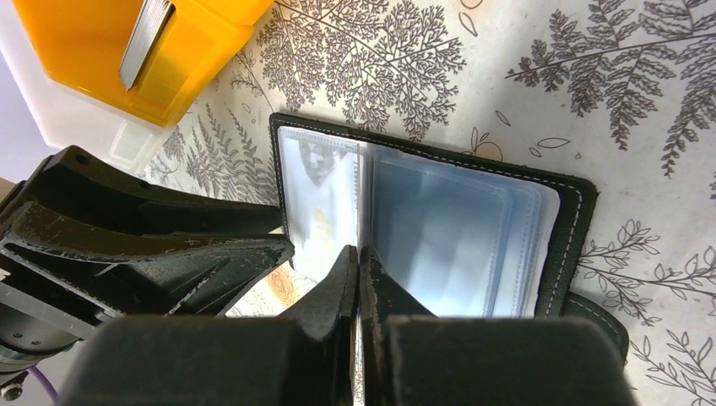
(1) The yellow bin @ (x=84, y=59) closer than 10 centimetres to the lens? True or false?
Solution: False.
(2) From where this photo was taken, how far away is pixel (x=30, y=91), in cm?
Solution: Depth: 28 centimetres.
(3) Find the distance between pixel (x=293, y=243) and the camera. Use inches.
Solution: The camera is 9 inches from pixel (x=293, y=243).
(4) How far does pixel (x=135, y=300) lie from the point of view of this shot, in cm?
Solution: I'd estimate 18 centimetres.
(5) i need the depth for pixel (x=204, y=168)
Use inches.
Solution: Maybe 12 inches.
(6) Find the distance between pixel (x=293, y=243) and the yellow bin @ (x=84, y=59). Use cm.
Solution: I get 16 centimetres.
